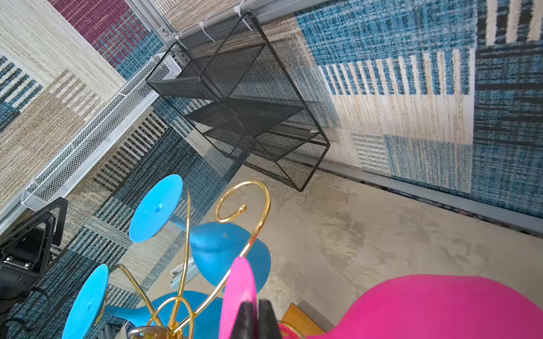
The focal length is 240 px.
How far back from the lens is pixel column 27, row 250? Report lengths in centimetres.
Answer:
31.1
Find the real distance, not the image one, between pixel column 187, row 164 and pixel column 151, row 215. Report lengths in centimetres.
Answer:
55.8
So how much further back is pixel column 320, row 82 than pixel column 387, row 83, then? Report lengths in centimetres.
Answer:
8.1
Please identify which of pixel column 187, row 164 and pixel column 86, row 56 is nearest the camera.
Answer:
pixel column 86, row 56
